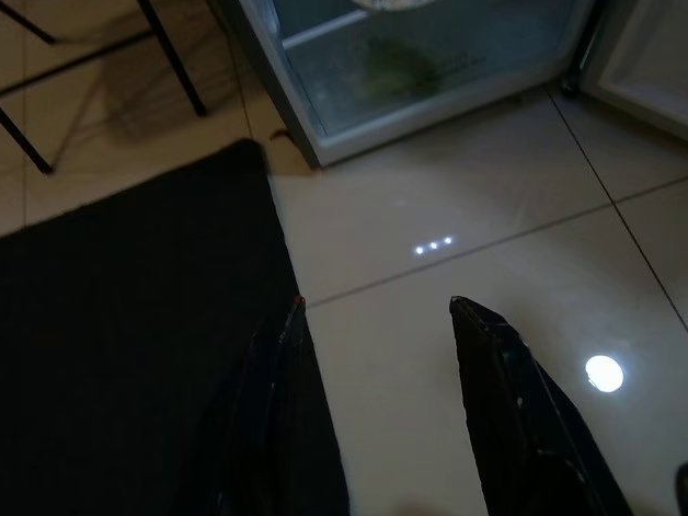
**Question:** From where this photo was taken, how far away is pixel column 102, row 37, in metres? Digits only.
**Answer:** 0.881

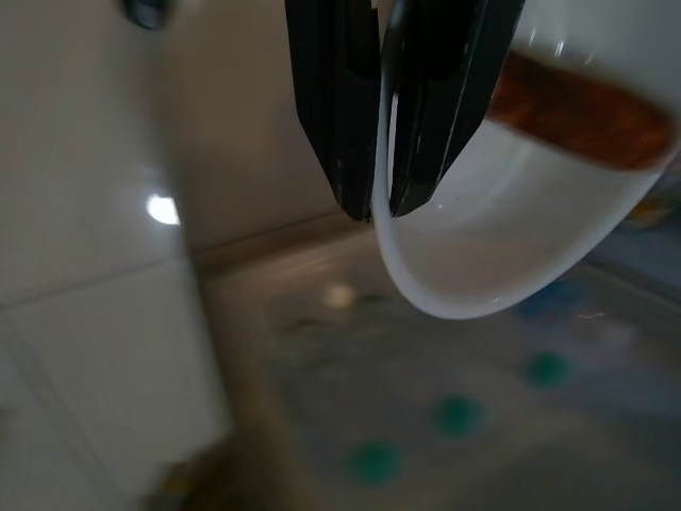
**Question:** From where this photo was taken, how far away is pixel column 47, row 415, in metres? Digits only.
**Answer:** 0.543

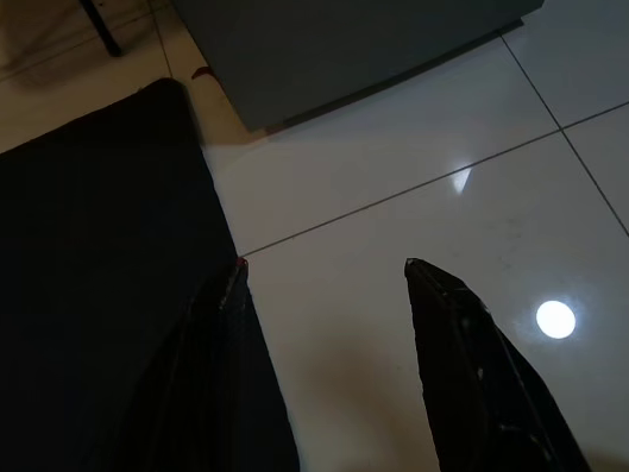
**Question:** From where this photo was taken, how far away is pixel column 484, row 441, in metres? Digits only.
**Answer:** 0.071

